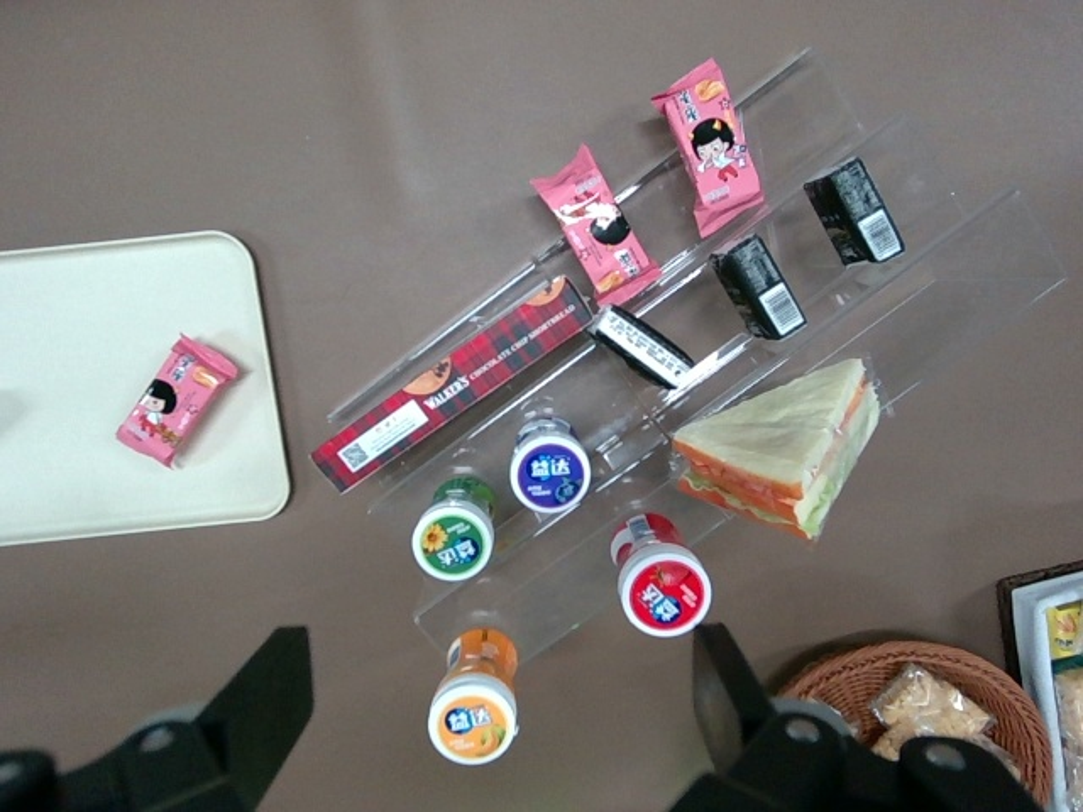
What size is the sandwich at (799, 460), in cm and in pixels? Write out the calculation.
True size ≈ 12.0 cm
Edges: (704, 500), (871, 431)
Size in the image = sqrt((871 - 704)^2 + (500 - 431)^2) = 181 px
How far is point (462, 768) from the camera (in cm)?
66.1
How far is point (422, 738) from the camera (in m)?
0.655
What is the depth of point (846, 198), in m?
0.439
